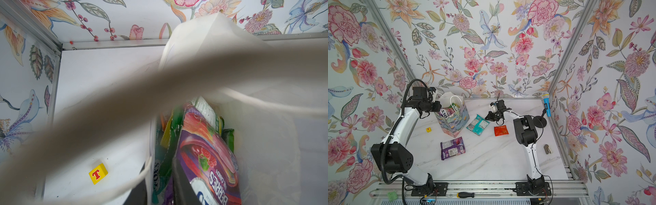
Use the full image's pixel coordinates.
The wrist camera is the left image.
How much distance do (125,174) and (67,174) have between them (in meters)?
0.142

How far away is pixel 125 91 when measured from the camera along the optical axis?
0.353m

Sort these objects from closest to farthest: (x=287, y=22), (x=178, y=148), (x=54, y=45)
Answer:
(x=178, y=148)
(x=54, y=45)
(x=287, y=22)

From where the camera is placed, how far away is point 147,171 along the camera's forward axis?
0.078 m

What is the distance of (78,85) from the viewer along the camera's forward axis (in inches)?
13.67

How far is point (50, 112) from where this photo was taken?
364 mm

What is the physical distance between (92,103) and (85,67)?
0.115 metres

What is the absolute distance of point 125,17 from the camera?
35.3 cm

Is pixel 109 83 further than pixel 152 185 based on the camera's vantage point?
Yes

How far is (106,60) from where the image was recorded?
1.233 ft

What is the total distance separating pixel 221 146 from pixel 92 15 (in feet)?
1.461

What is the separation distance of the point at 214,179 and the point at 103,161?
0.910 ft

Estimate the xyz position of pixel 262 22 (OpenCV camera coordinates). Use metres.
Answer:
(0.384, -0.276, 0.440)

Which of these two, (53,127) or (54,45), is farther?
(54,45)

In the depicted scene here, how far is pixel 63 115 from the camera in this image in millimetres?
323

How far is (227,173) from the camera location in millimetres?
160

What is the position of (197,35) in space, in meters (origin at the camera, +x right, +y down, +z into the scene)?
(0.039, -0.068, 0.130)
